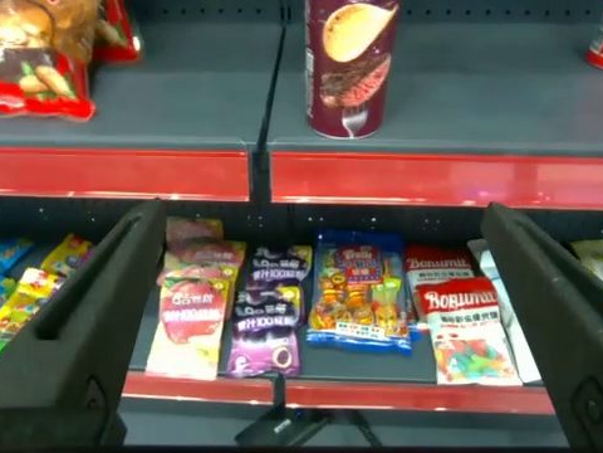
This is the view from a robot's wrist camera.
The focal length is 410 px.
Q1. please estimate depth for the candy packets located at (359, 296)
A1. Approx. 68.4 cm

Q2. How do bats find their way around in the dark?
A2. Many bats use echolocation, making high-pitched calls and listening for the echoes.

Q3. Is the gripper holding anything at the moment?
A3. No, its two dark jaws are open and nothing is held between them.

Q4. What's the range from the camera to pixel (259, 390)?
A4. Approx. 62.4 cm

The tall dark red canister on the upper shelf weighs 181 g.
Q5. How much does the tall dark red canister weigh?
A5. 181 g

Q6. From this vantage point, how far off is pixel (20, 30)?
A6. Approx. 36.6 cm

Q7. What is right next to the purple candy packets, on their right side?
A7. A mostly blue snack bag with a clear front is to the right of the purple packets.

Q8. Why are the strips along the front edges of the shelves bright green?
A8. They aren't green; the strips along the shelf edges are red.

